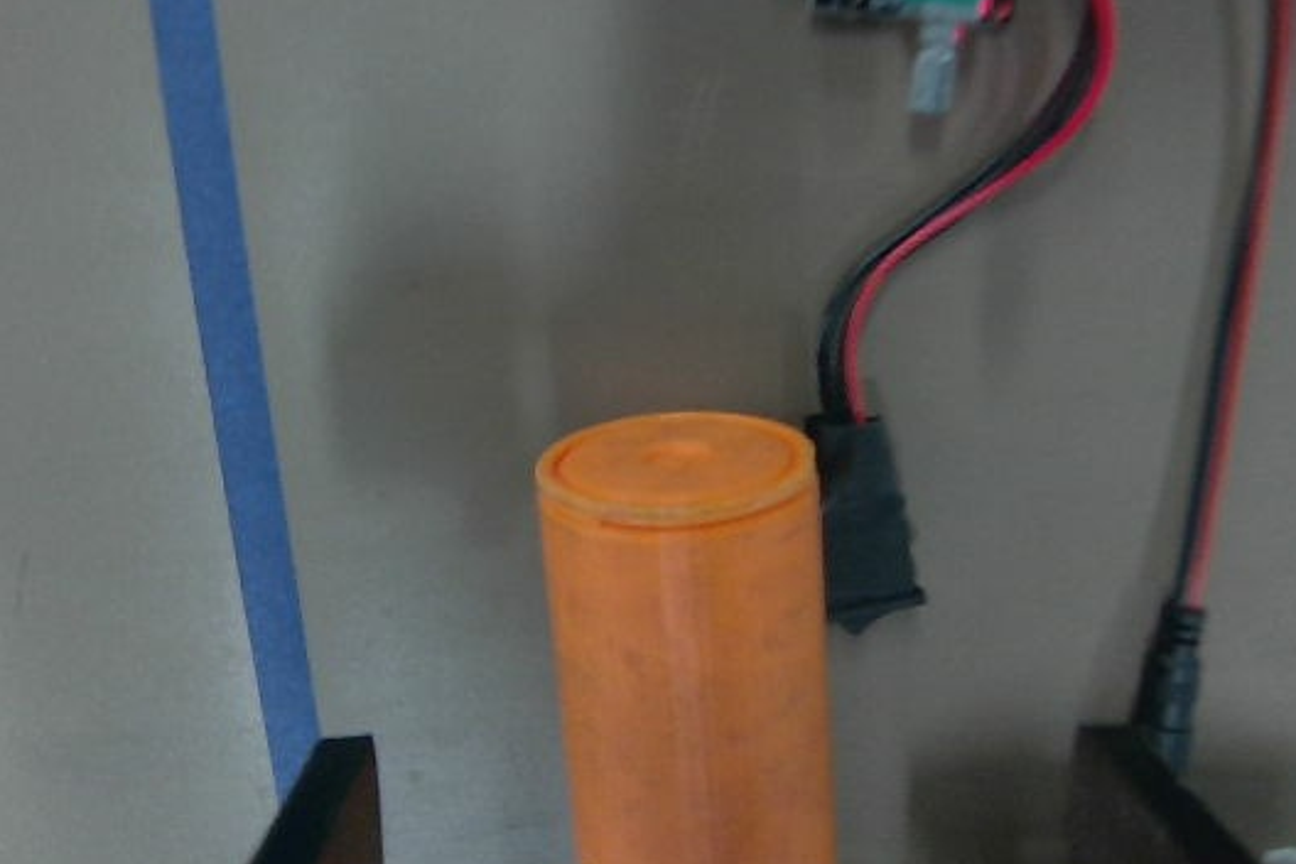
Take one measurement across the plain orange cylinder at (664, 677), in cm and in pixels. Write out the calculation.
True size ≈ 4.2 cm
Edge pixels: (561, 684), (823, 667)
Apparent size = √((823 − 561)² + (684 − 667)²) = 263 px
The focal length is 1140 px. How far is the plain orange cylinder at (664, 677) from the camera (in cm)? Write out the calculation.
Distance from the camera = focal length × true size / apparent size = 1140 × 4.2 / 263 = 18.2 cm
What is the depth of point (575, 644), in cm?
18.0
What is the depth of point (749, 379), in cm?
20.6
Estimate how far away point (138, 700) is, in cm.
21.2
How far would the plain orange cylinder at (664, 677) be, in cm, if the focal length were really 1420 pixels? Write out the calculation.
Distance from the camera = focal length × true size / apparent size = 1420 × 4.2 / 263 = 22.7 cm
